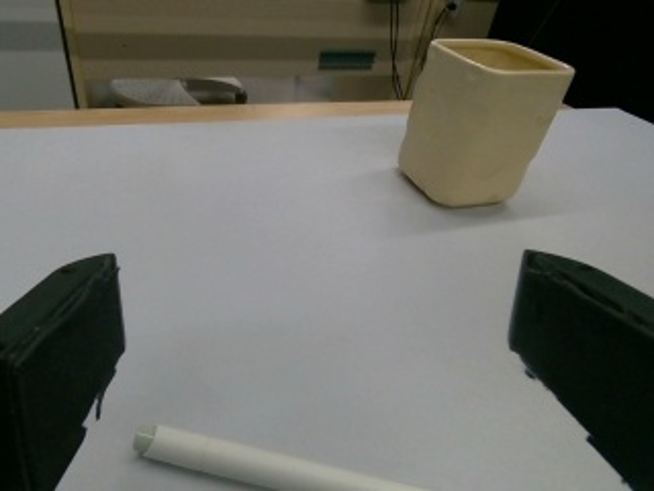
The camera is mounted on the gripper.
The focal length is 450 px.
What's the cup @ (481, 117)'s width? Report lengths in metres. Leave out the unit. 0.095
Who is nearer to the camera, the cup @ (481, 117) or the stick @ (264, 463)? stick
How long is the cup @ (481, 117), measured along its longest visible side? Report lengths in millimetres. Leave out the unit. 140
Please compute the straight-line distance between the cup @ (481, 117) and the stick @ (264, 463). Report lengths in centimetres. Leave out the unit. 25.8
